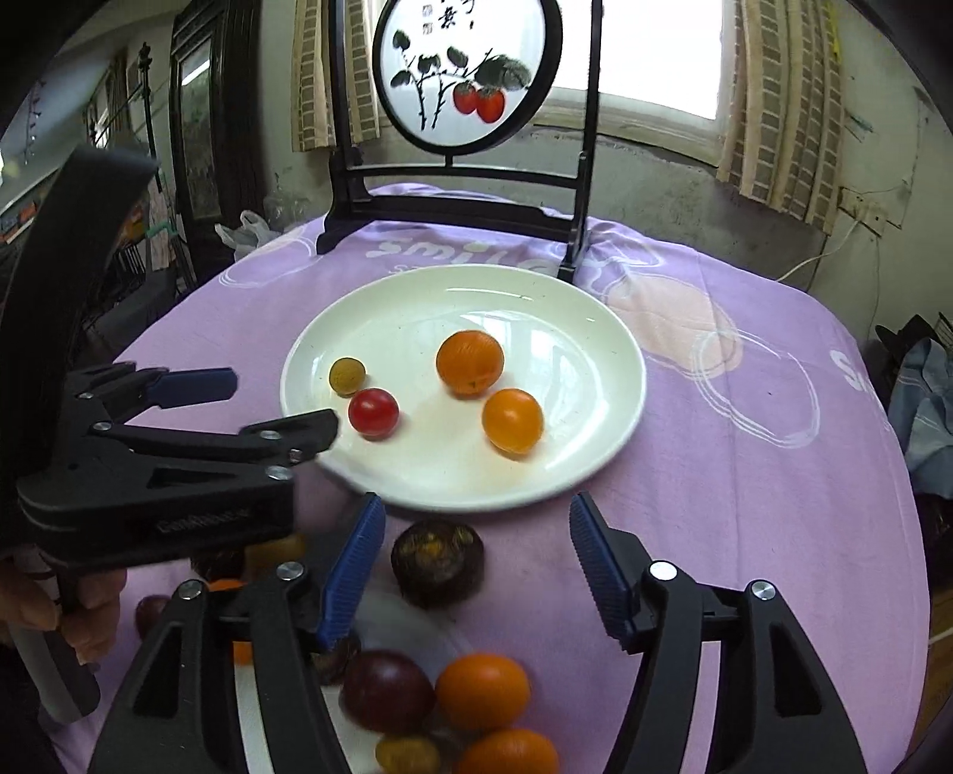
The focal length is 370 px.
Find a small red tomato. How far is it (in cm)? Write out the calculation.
Pixel: (372, 412)
Opposite edges: (373, 388), (373, 437)
Size in pixels = 437 - 388 = 49 px
Real size ≈ 3.0 cm
Distance from the camera = focal length * real size / size in pixels = 370 * 3.0 / 49 = 22.7 cm
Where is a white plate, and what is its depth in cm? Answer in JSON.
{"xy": [570, 353], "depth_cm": 28.5}
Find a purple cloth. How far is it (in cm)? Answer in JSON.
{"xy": [762, 463], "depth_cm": 21.0}
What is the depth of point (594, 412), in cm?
23.9
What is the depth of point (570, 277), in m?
0.367
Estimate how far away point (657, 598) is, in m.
0.067
